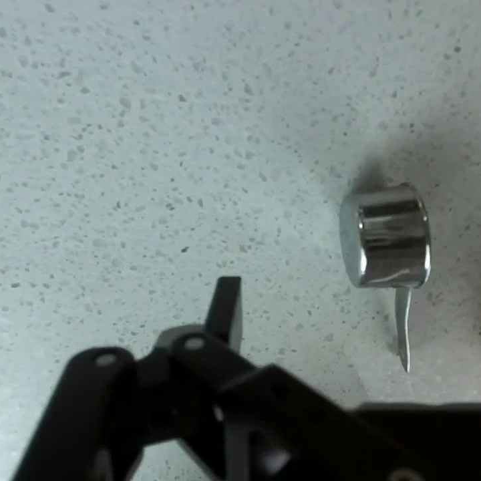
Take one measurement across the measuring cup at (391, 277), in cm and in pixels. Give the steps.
True size ≈ 3.8 cm
Opposite edges: (350, 282), (429, 274)
Apparent size = √((429 - 350)² + (282 - 274)²) = 79 px
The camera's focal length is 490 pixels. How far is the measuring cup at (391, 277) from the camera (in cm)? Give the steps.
Distance = focal length × true size / apparent size = 490 × 3.8 / 79 = 23.6 cm
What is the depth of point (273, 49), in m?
0.229
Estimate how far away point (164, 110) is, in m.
0.227
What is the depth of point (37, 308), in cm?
24.5
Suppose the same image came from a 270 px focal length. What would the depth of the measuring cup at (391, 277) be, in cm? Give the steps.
Distance = focal length × true size / apparent size = 270 × 3.8 / 79 = 13.0 cm
